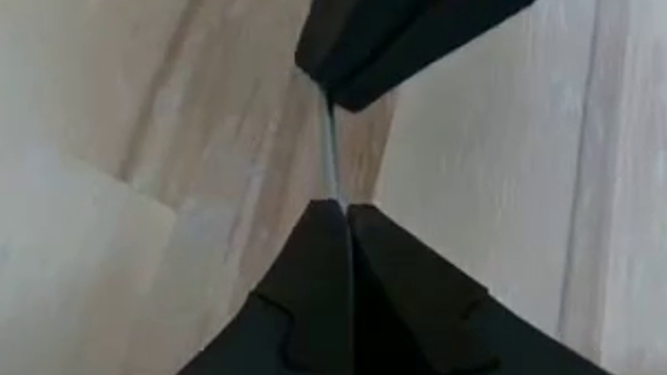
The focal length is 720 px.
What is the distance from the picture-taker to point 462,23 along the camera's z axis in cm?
11.8

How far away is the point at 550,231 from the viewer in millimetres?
213

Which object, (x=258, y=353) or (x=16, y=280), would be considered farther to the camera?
(x=16, y=280)

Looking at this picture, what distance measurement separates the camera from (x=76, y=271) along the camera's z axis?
131mm

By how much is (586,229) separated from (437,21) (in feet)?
0.418

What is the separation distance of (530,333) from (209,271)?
0.089m

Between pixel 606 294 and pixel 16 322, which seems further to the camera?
pixel 606 294

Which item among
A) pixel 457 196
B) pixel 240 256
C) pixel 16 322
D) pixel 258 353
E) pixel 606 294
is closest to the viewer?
pixel 258 353

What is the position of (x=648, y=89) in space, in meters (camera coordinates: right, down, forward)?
(0.112, -0.035, 0.260)

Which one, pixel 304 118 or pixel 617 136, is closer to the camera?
pixel 304 118

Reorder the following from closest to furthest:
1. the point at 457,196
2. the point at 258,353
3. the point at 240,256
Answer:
1. the point at 258,353
2. the point at 240,256
3. the point at 457,196

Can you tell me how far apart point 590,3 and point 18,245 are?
0.674ft

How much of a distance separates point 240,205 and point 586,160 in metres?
0.125

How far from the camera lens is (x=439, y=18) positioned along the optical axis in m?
0.116

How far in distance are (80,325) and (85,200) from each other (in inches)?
0.90

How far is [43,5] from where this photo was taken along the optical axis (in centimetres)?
13.6

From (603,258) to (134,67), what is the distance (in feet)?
0.503

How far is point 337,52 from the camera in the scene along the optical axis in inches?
4.58

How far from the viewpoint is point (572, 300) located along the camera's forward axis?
0.212 m

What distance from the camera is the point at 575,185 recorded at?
0.224m

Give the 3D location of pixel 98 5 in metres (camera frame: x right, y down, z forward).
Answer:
(-0.049, -0.038, 0.143)

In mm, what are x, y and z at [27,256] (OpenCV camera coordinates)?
(-55, 12, 126)

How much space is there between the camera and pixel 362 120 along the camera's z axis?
179mm
